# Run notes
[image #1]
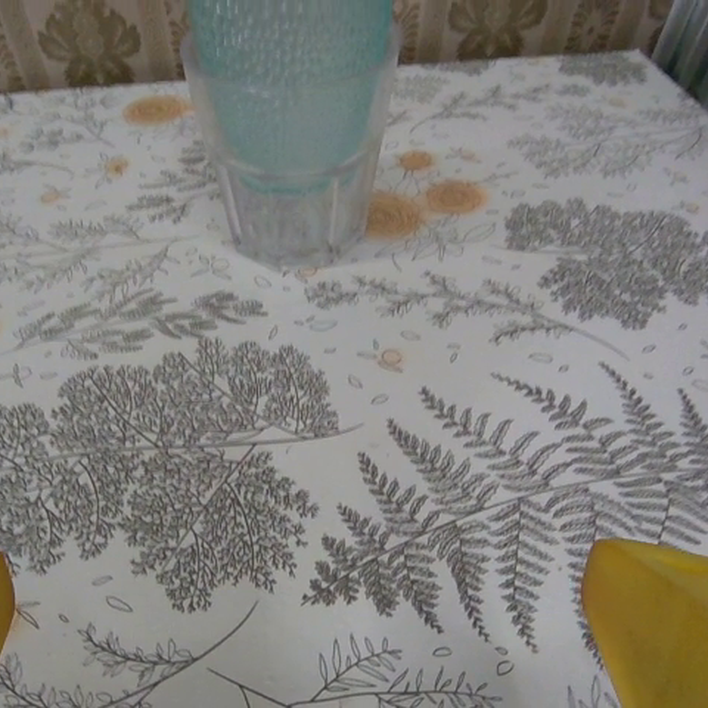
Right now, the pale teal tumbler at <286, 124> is 6.5 in from the gripper tips.
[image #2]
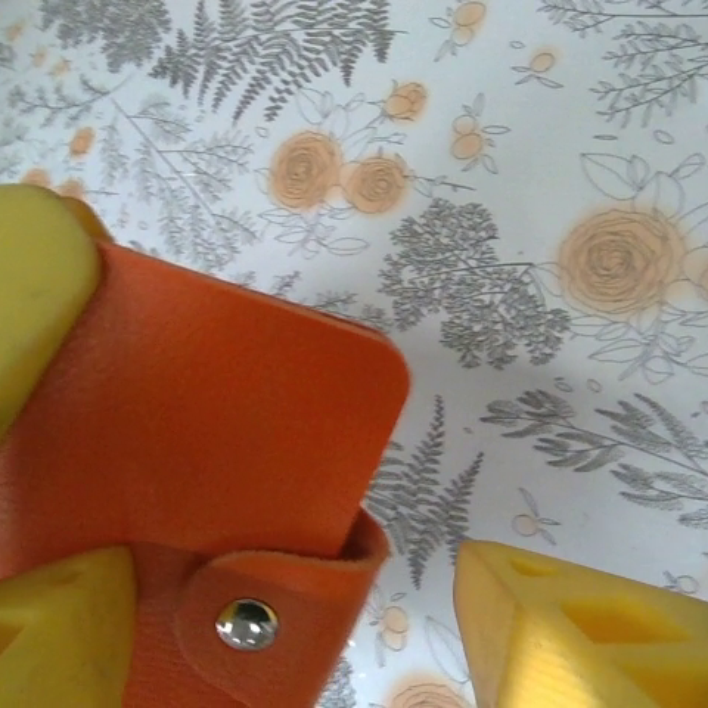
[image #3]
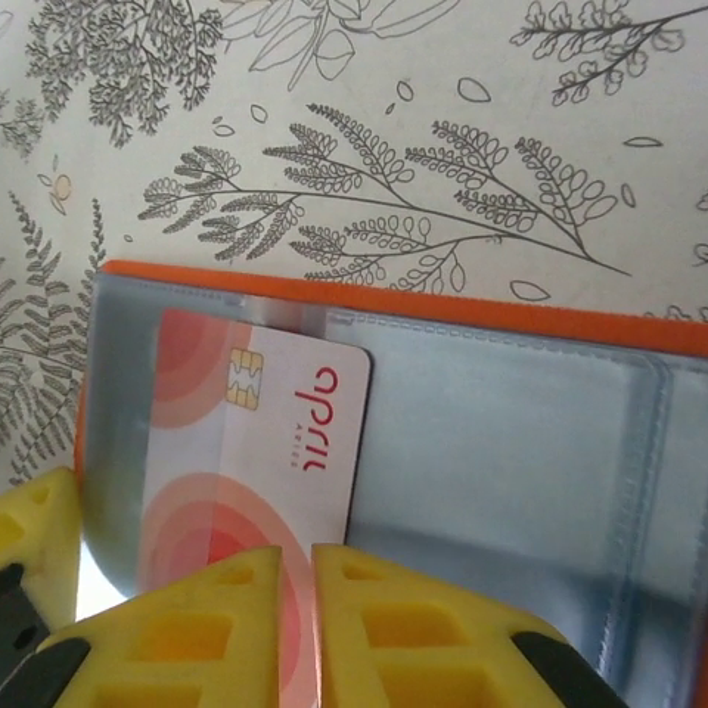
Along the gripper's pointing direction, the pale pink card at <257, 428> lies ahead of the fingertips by 1.4 in.
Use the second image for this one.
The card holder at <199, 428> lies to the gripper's left.
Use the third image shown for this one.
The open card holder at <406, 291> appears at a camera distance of 4.3 in.
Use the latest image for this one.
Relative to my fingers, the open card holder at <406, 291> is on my right.
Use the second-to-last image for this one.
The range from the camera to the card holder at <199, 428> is 3.2 in.
